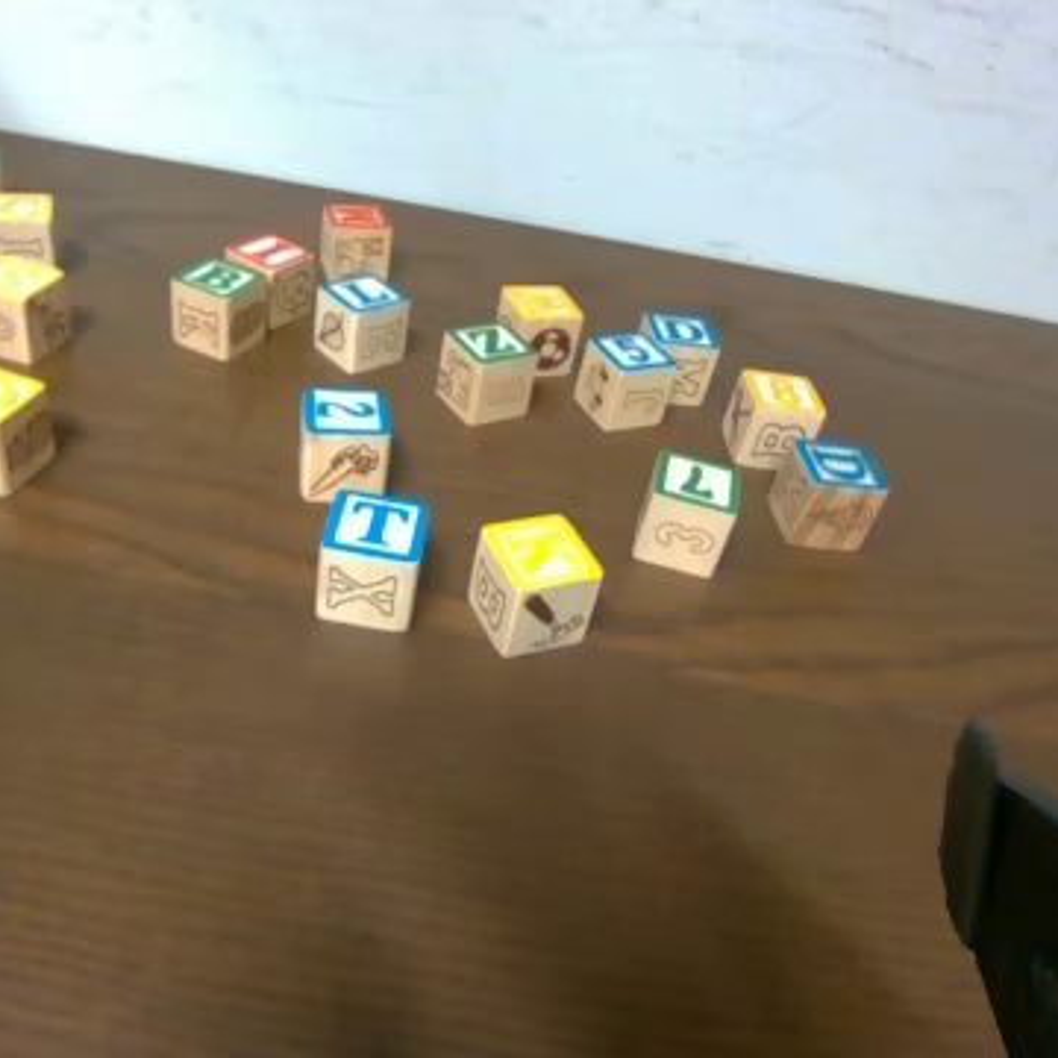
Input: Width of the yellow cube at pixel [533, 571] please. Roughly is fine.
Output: 4 cm.
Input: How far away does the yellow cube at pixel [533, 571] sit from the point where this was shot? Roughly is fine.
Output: 28 cm.
